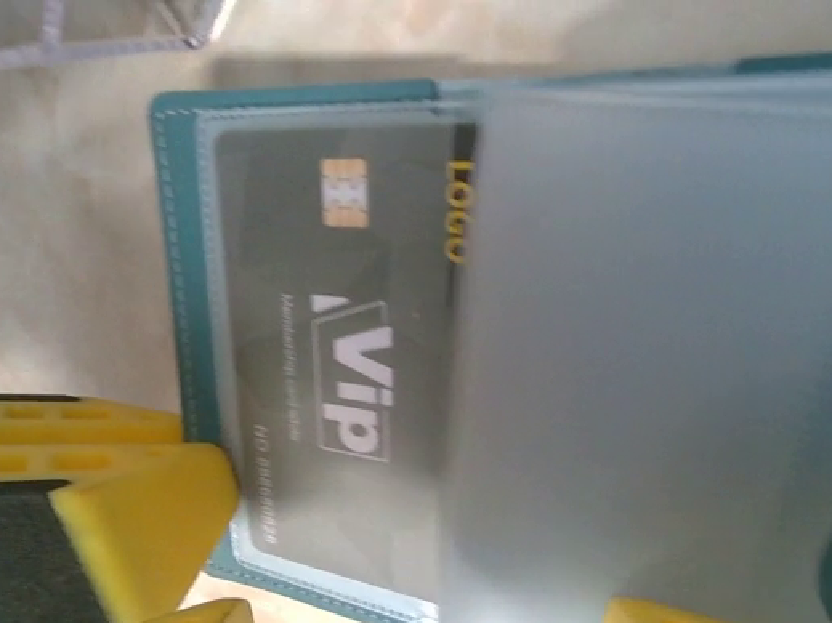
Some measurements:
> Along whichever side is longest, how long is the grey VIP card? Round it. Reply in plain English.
Maybe 0.09 m.
